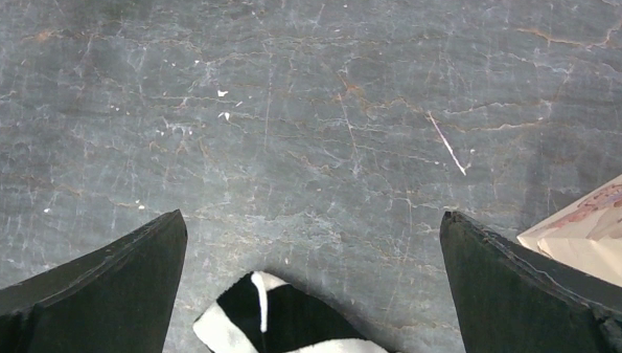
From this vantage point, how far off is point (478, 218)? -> Approximately 41.3cm.
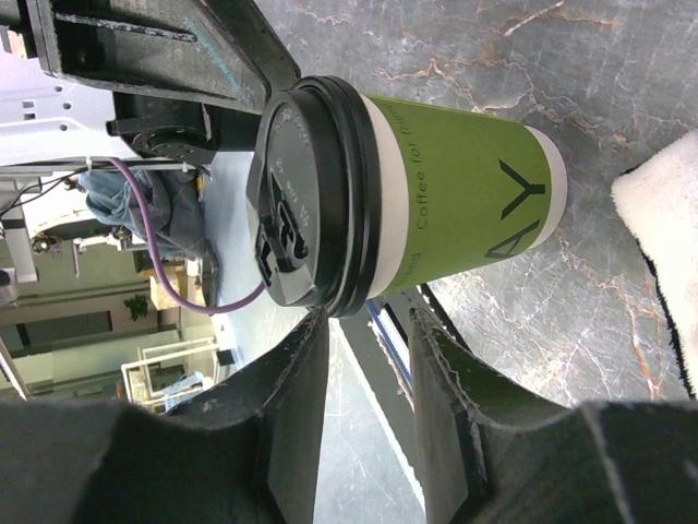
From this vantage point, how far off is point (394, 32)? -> Approximately 30.5cm.
